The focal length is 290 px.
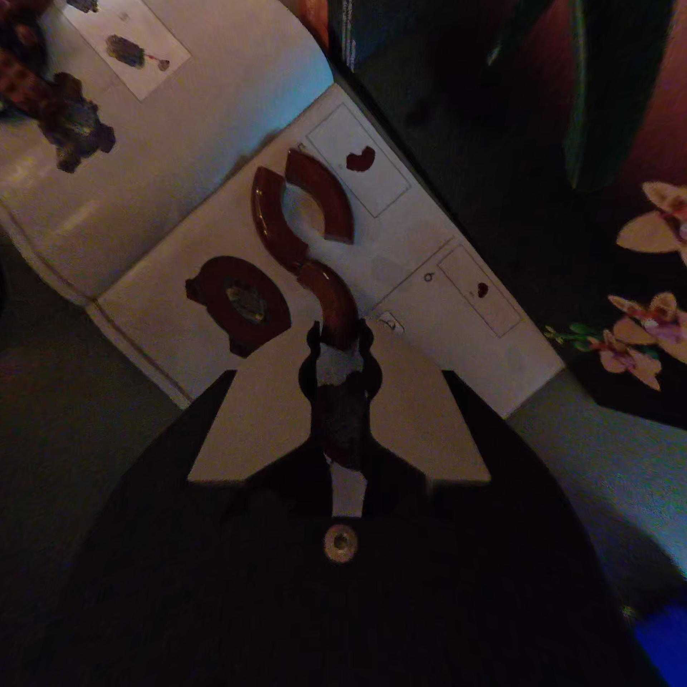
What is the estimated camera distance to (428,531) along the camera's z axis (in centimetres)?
5.1

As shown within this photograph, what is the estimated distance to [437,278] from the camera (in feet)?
0.518

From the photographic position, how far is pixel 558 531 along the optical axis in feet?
0.178

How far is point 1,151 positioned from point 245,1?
144 millimetres

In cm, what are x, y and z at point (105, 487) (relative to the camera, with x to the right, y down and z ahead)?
(-12.9, 7.8, 15.6)

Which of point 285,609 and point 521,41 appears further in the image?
point 521,41

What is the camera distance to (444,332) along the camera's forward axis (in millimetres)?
160

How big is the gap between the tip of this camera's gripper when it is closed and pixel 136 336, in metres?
0.109

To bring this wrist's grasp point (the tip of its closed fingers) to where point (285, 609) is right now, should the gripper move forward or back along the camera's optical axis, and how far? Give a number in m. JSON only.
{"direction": "back", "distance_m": 0.101}

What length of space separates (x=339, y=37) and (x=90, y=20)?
0.127 m

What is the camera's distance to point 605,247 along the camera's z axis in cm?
9.5

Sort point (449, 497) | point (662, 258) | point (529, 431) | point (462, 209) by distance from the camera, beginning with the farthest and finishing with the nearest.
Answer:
point (529, 431)
point (462, 209)
point (662, 258)
point (449, 497)

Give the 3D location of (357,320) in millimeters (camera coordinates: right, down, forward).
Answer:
(7, -11, 139)

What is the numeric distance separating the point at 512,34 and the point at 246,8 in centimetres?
14.5

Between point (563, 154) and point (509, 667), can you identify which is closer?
point (509, 667)

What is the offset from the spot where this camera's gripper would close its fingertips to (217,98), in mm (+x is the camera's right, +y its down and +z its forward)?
(-63, -114, 3)

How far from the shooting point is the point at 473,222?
0.470ft

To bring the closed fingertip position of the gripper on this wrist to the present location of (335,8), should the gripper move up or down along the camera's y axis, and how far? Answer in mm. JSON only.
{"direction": "up", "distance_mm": 132}

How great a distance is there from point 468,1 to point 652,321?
114 mm

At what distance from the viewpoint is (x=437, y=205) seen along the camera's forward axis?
15.5 cm

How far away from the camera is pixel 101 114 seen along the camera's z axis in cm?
14.6

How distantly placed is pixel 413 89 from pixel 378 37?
0.023 metres

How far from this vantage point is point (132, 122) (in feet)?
0.480

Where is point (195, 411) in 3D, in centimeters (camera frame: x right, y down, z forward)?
(-4.0, 1.9, 7.9)

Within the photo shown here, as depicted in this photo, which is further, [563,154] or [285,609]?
[563,154]

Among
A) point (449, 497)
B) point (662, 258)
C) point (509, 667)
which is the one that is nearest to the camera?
point (509, 667)

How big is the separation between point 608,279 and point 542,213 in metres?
0.033
